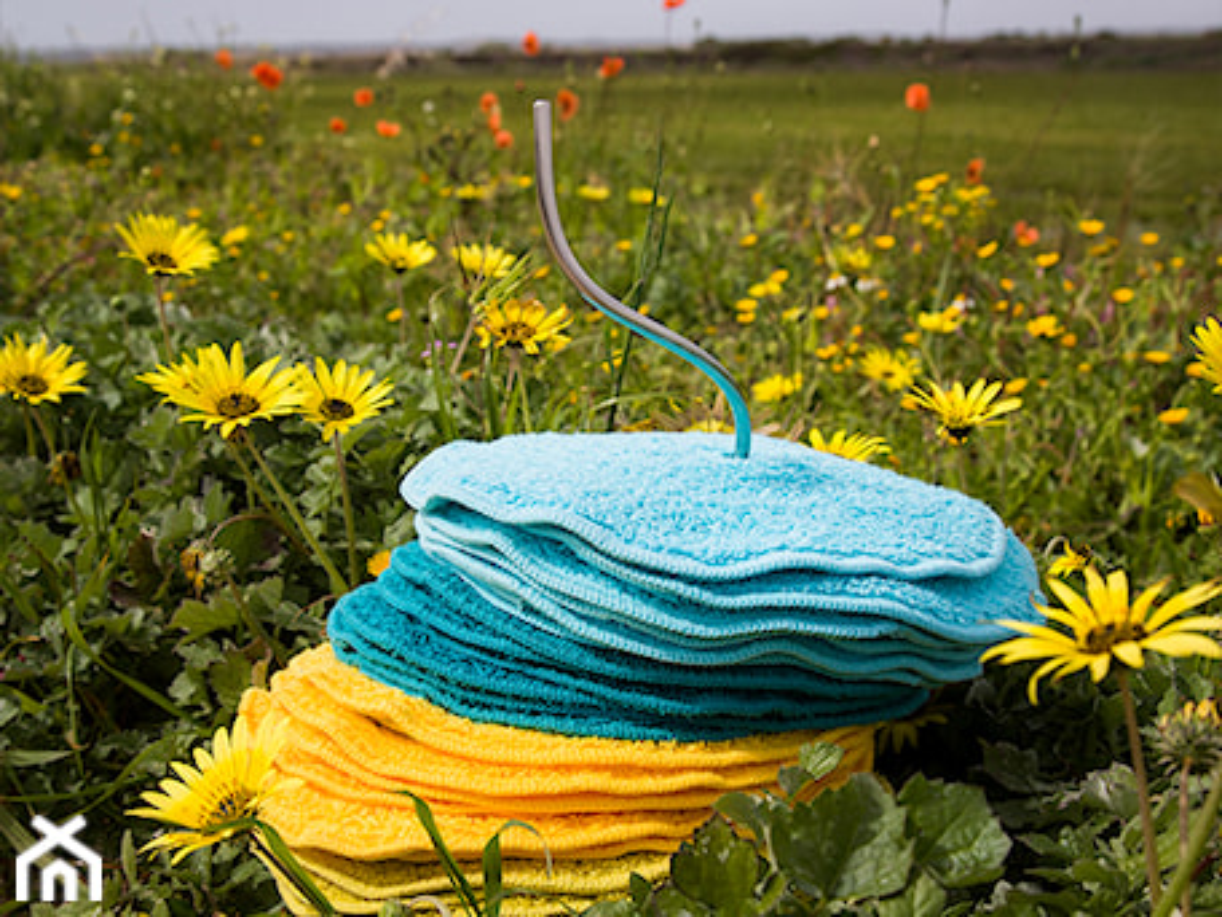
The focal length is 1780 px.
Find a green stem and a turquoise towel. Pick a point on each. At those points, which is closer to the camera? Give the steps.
Green stem: at (1142, 789), depth: about 38.9 cm
Turquoise towel: at (743, 596), depth: about 47.3 cm
Comparison: 38.9 < 47.3
Closer: green stem
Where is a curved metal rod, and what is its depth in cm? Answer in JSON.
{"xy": [612, 301], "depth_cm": 49.7}
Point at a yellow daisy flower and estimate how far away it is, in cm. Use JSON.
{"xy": [215, 789], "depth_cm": 44.4}
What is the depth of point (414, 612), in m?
0.52
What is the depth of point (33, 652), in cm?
62.8
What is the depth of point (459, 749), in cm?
49.5
